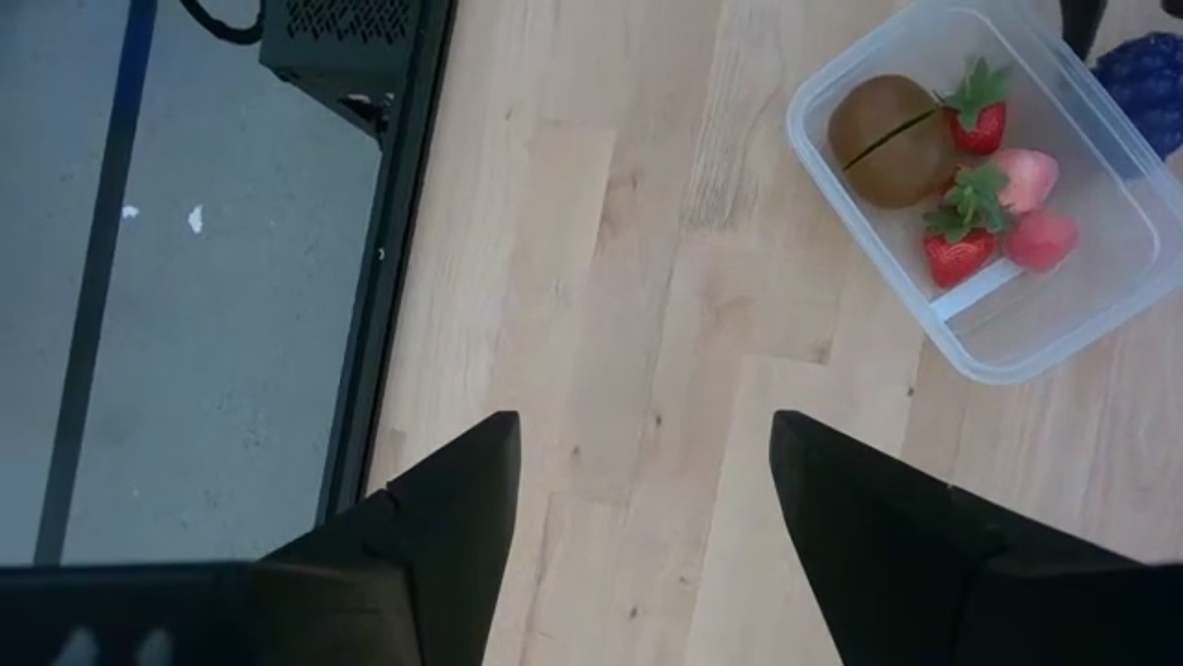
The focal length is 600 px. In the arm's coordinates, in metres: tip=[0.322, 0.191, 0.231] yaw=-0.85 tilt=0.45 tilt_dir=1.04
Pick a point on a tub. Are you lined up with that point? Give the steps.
Tub: pixel (1091, 130)
Where the gripper would land: (676, 402)
Offset right in the image ~ 0.191 m
Offset up in the image ~ 0.126 m
Image right, in the arm's axes = (cos(yaw), sin(yaw)) = (cos(-0.85), sin(-0.85)) = (0.660, -0.751)
Image up, in the arm's axes = (-sin(yaw), cos(yaw)) = (0.751, 0.660)
Move = offset right * image right + offset up * image up = 0.191 * (0.660, -0.751) + 0.126 * (0.751, 0.660) = (0.221, -0.060) m
New position = tip + move = (0.322, 0.191) + (0.221, -0.060) = (0.543, 0.131) m
Length of the move = sqrt(0.221**2 + (-0.060)**2) = 0.229 m
Lined up (within 0.02 m)? 0.229 >= 0.02, so no
